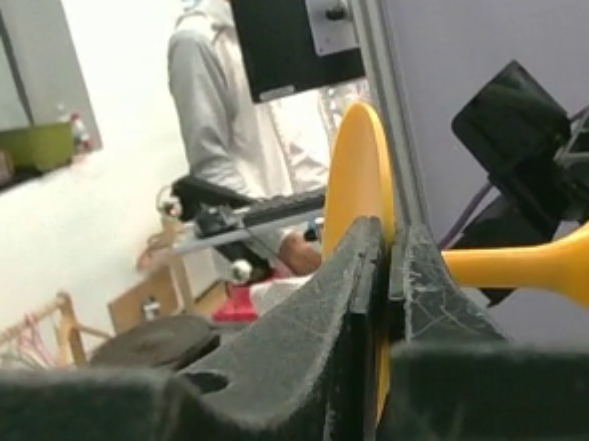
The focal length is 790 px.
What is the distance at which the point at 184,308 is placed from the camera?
3615 mm

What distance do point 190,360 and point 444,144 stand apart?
3.887ft

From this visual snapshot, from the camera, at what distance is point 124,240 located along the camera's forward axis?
3.273m

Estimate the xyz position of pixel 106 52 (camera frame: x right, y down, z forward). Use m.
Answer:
(-0.748, -0.682, 3.273)

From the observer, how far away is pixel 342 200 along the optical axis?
0.182m

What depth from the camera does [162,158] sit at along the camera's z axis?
3.521 metres

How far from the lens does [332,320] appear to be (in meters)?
0.096

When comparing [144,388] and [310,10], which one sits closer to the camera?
[144,388]

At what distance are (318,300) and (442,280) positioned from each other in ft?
0.059

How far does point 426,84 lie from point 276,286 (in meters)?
0.565

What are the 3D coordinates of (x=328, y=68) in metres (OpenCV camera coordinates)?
(0.048, -0.215, 1.107)

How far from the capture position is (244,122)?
5.923ft

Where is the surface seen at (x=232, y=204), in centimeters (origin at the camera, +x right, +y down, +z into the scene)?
(-9.4, -2.7, 128.0)

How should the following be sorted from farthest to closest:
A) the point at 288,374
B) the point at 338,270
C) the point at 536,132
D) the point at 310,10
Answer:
the point at 310,10
the point at 536,132
the point at 338,270
the point at 288,374

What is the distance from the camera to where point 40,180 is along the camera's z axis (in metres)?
2.941

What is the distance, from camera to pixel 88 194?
313.2cm

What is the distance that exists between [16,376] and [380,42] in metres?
0.870

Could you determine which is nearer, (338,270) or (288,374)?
(288,374)

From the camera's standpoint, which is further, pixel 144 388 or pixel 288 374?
pixel 288 374

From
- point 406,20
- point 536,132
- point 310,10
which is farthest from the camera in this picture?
point 310,10

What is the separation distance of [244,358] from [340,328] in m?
0.013

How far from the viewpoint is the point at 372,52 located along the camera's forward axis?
881mm

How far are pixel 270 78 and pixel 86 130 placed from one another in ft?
7.428
